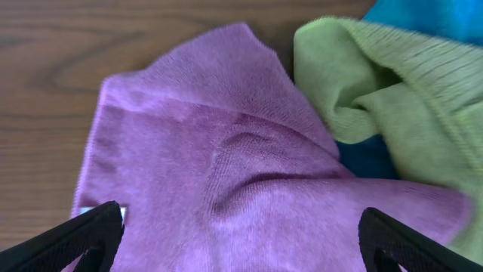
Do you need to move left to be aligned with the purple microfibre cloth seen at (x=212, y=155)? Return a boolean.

True

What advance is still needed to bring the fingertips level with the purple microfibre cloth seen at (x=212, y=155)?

10.9 cm more.

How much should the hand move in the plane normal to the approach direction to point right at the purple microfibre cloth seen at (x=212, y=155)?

It's 2.3 cm to the left and 3.1 cm down in the gripper's frame.

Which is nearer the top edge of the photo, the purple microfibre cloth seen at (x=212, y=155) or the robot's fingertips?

The purple microfibre cloth seen at (x=212, y=155) is nearer the top of the photo than the robot's fingertips.

